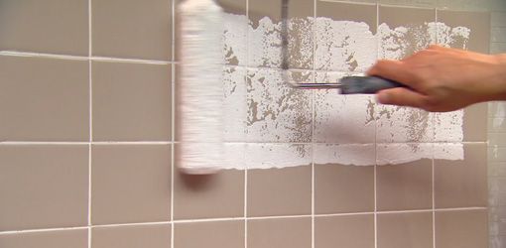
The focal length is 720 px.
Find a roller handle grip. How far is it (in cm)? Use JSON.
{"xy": [366, 84], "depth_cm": 93.5}
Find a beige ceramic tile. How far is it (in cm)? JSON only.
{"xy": [130, 184], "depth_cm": 97.2}
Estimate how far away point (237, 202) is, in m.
1.016
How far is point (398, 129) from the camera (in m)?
1.083
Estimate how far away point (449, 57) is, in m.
0.898
